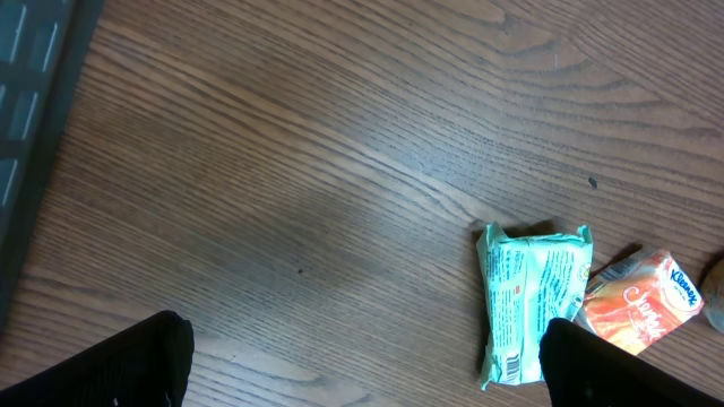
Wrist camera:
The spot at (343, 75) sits 9.5 in from the camera.
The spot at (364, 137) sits 9.8 in from the camera.
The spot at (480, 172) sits 10.2 in from the camera.
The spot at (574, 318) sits 10.1 in from the camera.
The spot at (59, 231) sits 9.4 in from the camera.
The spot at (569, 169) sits 10.4 in from the camera.
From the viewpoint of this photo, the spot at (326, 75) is 9.5 in away.
